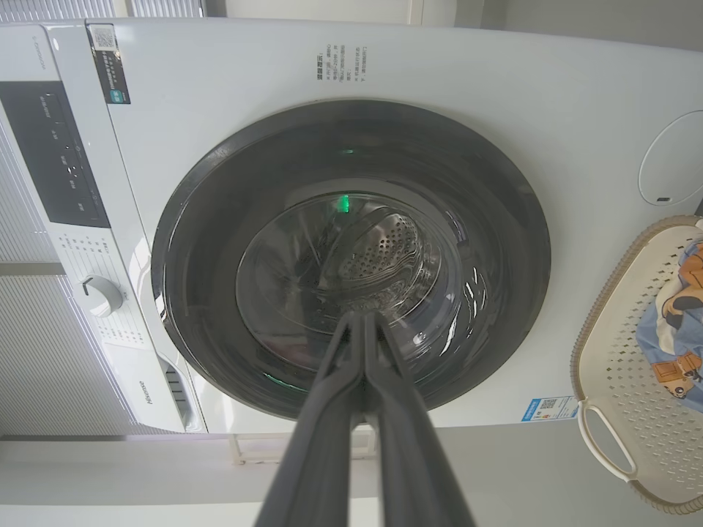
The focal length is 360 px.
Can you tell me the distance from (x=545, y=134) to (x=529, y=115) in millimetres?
29

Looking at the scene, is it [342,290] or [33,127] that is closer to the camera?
[33,127]

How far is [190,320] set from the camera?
0.434 m

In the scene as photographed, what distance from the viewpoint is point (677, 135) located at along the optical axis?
36.5cm

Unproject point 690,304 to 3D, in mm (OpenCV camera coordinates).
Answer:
(374, 45, 377)

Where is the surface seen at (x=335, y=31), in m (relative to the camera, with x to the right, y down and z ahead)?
(-0.014, -0.200, 0.302)

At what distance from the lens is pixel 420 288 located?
0.498m

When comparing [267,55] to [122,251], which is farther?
[122,251]

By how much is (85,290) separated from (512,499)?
3.391ft

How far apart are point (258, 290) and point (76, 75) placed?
0.947 feet

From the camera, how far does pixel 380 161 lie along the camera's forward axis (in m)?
0.335

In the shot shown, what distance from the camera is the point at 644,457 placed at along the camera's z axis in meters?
0.397

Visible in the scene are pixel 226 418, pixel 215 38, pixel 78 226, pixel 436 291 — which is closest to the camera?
pixel 215 38

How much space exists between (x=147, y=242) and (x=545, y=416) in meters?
0.680

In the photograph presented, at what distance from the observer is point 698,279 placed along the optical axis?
1.145ft

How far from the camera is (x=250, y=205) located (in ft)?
1.186

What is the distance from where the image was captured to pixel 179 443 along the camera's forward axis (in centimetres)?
173.1

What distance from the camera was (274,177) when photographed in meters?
0.341

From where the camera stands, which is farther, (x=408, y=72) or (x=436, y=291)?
(x=436, y=291)

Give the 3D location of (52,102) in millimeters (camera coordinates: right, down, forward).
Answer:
(-282, -151, 322)

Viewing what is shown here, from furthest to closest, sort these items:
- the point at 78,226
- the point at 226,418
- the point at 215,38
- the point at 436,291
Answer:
the point at 226,418 → the point at 436,291 → the point at 78,226 → the point at 215,38

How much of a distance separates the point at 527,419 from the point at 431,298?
32.9 cm

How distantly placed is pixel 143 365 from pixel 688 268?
683 mm
